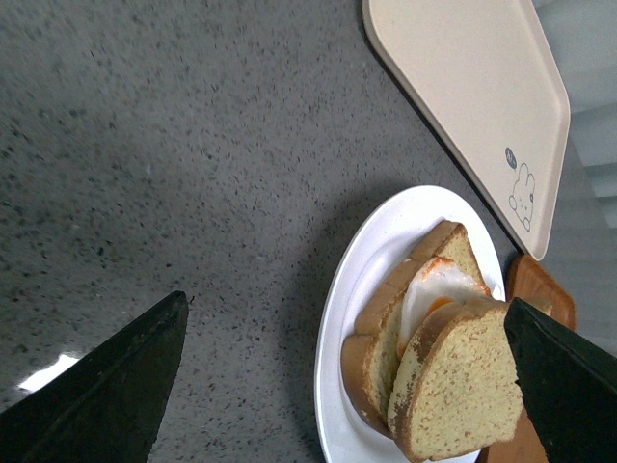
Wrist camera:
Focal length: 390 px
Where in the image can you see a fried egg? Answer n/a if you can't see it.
x=434, y=289

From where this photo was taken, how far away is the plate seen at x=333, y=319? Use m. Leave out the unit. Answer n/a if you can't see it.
0.200

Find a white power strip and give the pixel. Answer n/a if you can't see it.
n/a

